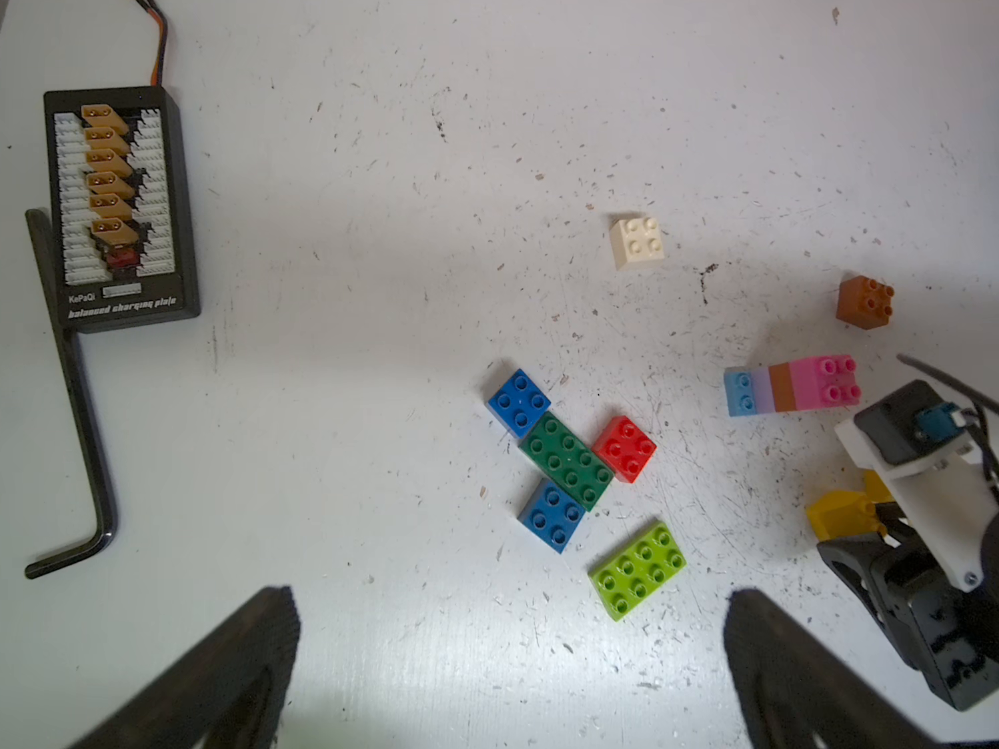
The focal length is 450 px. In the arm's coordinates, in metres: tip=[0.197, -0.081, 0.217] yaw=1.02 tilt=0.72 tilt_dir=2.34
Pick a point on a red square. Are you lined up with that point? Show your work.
Red square: at (624, 447)
Spot straight below the gripper: (445, 514)
Offset right in the image ≈ 0.119 m
Offset up in the image ≈ 0.041 m
Image right, in the arm's axes = (cos(yaw), sin(yaw)) = (cos(1.02), sin(1.02)) = (0.523, 0.852)
Image up, in the arm's axes = (-sin(yaw), cos(yaw)) = (-0.852, 0.523)
Move = offset right × image right + offset up × image up = 0.119 × (0.523, 0.852) + 0.041 × (-0.852, 0.523) = (0.027, 0.123) m
Target = tip + move = (0.197, -0.081) + (0.027, 0.123) = (0.224, 0.042) m
Distance to move = √(0.027² + 0.123²) = 0.126 m
Lined up (within 0.02 m)? 0.126 ≥ 0.02, so no
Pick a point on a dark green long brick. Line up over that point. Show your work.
Dark green long brick: at (567, 459)
Spot straight below the gripper: (445, 514)
Offset right in the image ≈ 0.081 m
Offset up in the image ≈ 0.033 m
Image right, in the arm's axes = (cos(yaw), sin(yaw)) = (cos(1.02), sin(1.02)) = (0.523, 0.852)
Image up, in the arm's axes = (-sin(yaw), cos(yaw)) = (-0.852, 0.523)
Move = offset right × image right + offset up × image up = 0.081 × (0.523, 0.852) + 0.033 × (-0.852, 0.523) = (0.014, 0.086) m
Target = tip + move = (0.197, -0.081) + (0.014, 0.086) = (0.211, 0.005) m
Distance to move = √(0.014² + 0.086²) = 0.087 m
Lined up to begin with (within 0.02 m)? 0.087 ≥ 0.02, so no
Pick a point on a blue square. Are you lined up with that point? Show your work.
Blue square: at (519, 401)
Spot straight below the gripper: (445, 514)
Offset right in the image ≈ 0.045 m
Offset up in the image ≈ 0.068 m
Image right, in the arm's axes = (cos(yaw), sin(yaw)) = (cos(1.02), sin(1.02)) = (0.523, 0.852)
Image up, in the arm's axes = (-sin(yaw), cos(yaw)) = (-0.852, 0.523)
Move = offset right × image right + offset up × image up = 0.045 × (0.523, 0.852) + 0.068 × (-0.852, 0.523) = (-0.034, 0.074) m
Target = tip + move = (0.197, -0.081) + (-0.034, 0.074) = (0.163, -0.007) m
Distance to move = √((-0.034)² + 0.074²) = 0.081 m
Lined up (within 0.02 m)? 0.081 ≥ 0.02, so no
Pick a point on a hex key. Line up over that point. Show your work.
Hex key: at (81, 411)
Spot straight below the gripper: (445, 514)
Offset right in the image ≈ -0.214 m
Offset up in the image ≈ 0.060 m
Image right, in the arm's axes = (cos(yaw), sin(yaw)) = (cos(1.02), sin(1.02)) = (0.523, 0.852)
Image up, in the arm's axes = (-sin(yaw), cos(yaw)) = (-0.852, 0.523)
Move = offset right × image right + offset up × image up = -0.214 × (0.523, 0.852) + 0.060 × (-0.852, 0.523) = (-0.163, -0.151) m
Target = tip + move = (0.197, -0.081) + (-0.163, -0.151) = (0.034, -0.232) m
Distance to move = √((-0.163)² + (-0.151)²) = 0.222 m
Lined up to begin with (within 0.02 m)? 0.222 ≥ 0.02, so no
